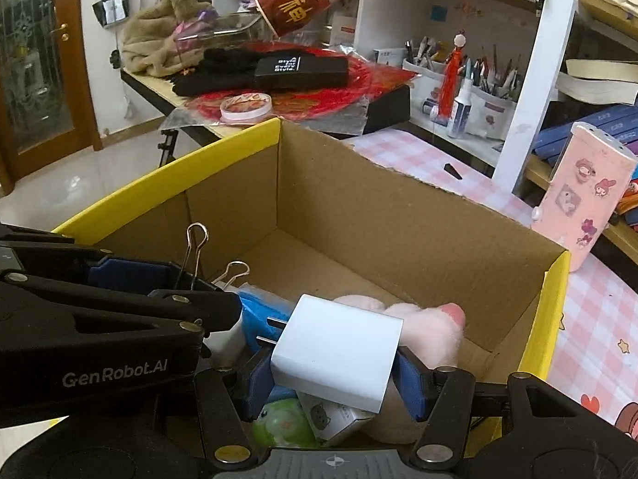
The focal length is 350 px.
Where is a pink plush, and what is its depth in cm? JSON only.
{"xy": [430, 332], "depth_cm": 17.4}
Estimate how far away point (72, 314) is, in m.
0.068
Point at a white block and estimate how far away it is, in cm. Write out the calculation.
Location: (333, 351)
Endpoints: (281, 336), (391, 367)
Span in the image = √((391 - 281)² + (367 - 336)²) = 114 px
True span ≈ 4.4 cm
Depth = focal length × true span / span in the image = 350 × 4.4 / 114 = 13.5 cm
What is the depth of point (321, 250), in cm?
30.3
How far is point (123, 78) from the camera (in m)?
0.825
